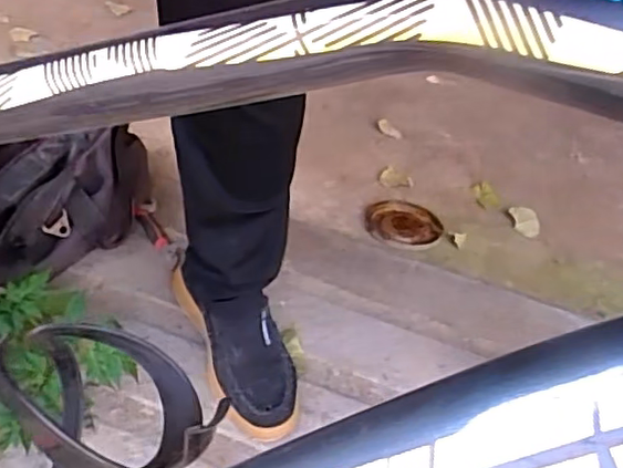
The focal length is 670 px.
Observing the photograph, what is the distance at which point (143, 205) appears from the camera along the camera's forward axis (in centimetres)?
101.6

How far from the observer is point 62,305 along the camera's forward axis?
2.401 feet

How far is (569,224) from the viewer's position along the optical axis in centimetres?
123.2

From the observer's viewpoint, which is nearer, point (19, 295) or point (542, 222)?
point (19, 295)

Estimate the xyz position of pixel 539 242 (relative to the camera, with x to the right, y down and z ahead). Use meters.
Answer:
(0.375, 0.016, 1.154)

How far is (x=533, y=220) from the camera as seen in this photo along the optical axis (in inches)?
47.04

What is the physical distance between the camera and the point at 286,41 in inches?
6.85

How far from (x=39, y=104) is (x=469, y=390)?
5.93 inches

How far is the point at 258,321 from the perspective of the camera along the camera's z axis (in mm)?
795

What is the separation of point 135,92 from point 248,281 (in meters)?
0.55

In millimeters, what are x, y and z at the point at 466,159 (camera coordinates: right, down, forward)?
(298, -144, 1348)

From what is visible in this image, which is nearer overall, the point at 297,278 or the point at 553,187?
the point at 297,278

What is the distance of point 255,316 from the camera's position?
79.6 cm

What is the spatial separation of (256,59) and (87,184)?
0.79 m

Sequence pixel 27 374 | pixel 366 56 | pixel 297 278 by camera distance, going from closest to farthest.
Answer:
pixel 366 56, pixel 27 374, pixel 297 278

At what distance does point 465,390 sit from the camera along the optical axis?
180mm

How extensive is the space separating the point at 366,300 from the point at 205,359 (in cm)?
25.9

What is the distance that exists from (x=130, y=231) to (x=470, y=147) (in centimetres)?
73.8

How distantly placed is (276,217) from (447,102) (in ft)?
2.87

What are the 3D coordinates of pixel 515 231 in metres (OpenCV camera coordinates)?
(0.341, -0.003, 1.171)

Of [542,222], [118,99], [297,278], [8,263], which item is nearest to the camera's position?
[118,99]

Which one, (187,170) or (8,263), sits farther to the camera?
(8,263)

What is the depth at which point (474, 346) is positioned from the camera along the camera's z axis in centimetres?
89.9
